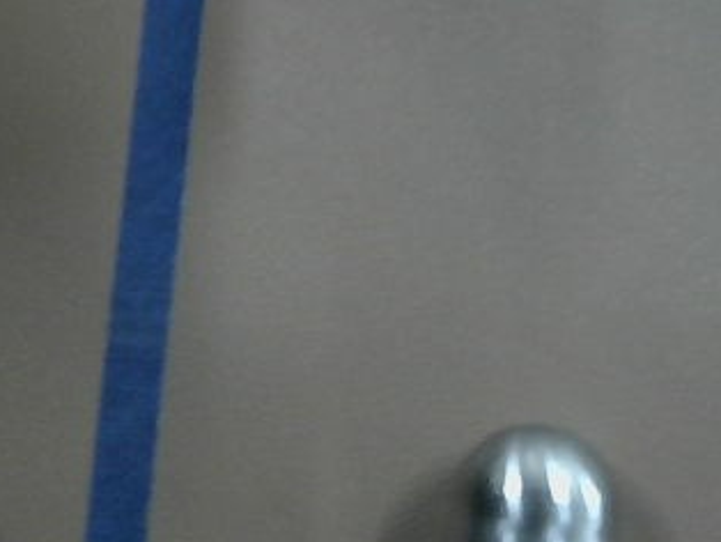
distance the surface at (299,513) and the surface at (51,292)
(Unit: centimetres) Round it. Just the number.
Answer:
5
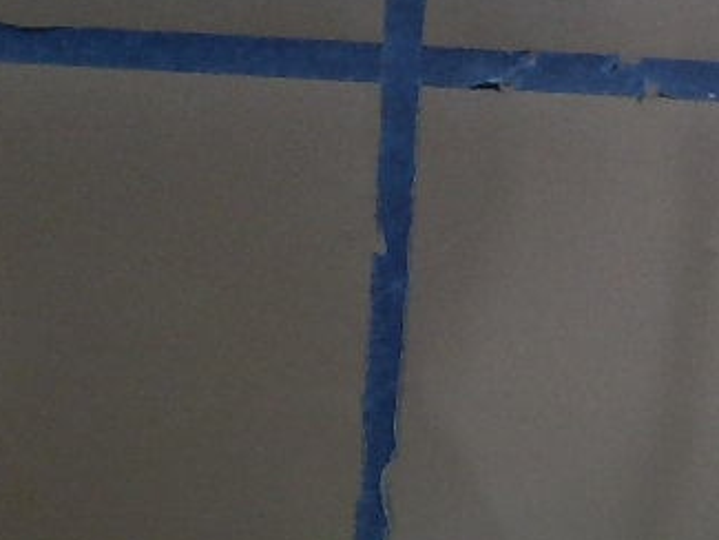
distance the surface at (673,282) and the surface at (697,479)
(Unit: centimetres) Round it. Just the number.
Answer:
5
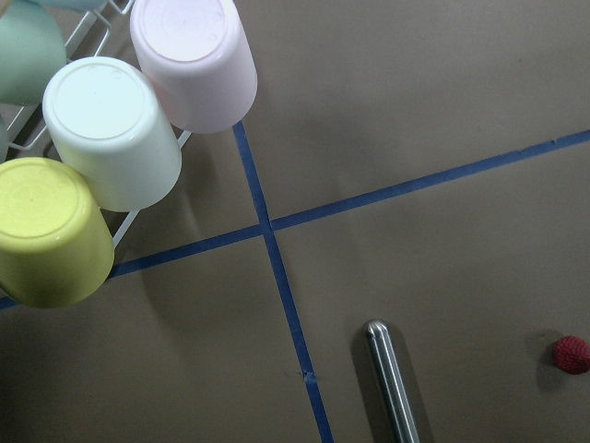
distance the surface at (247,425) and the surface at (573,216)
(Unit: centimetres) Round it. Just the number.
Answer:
34
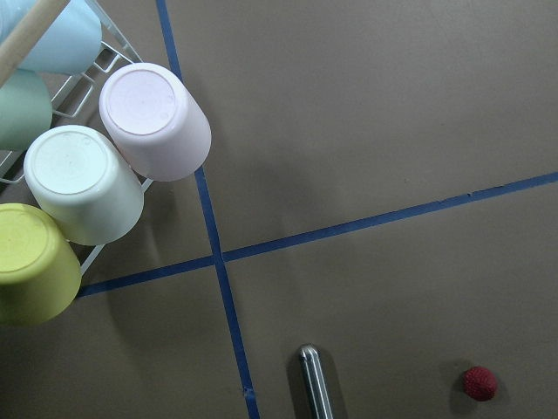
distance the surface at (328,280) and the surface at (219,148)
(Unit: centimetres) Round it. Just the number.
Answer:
17
